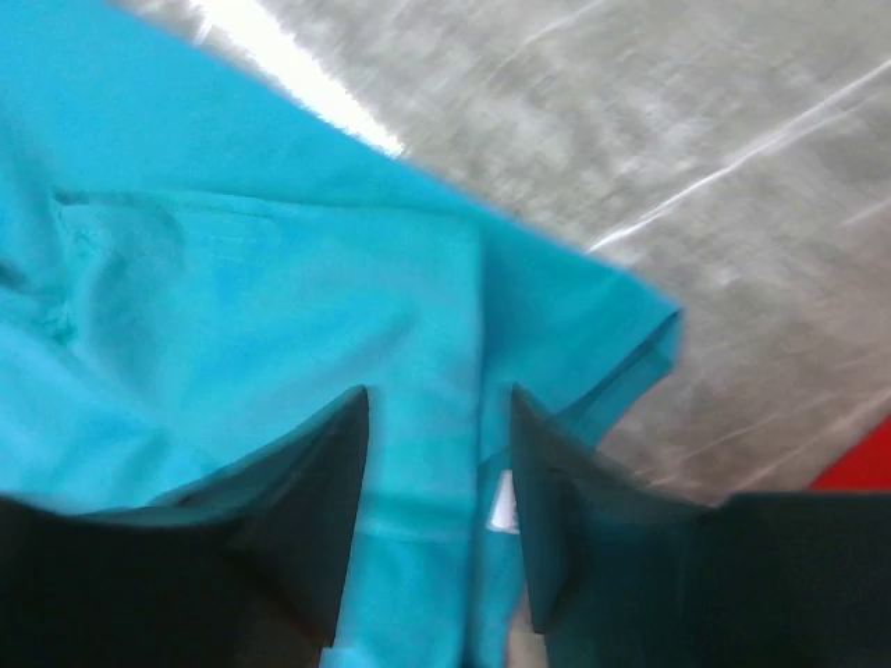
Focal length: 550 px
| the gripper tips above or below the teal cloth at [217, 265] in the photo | Below |
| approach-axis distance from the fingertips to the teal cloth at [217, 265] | 6.4 centimeters |
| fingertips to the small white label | 9.5 centimeters |
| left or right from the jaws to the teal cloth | Left |
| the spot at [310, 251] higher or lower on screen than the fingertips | Higher |
